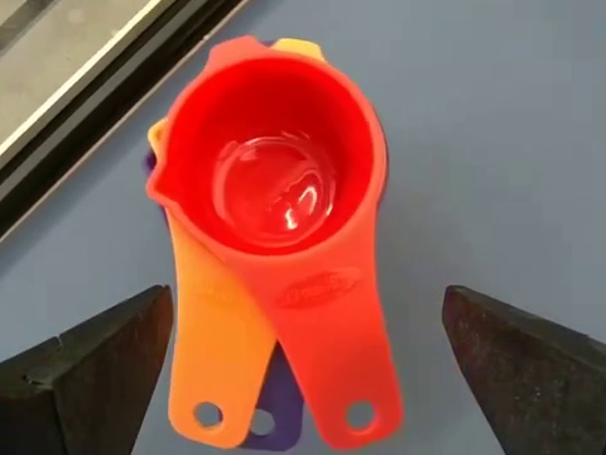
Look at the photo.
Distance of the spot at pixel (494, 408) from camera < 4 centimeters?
No
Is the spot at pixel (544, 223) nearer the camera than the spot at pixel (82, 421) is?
No
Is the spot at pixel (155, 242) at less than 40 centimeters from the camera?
Yes
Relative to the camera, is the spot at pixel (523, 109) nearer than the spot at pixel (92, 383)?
No
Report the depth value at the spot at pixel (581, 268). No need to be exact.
18 centimeters
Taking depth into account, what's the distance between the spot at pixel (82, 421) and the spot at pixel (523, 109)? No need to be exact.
21 centimeters
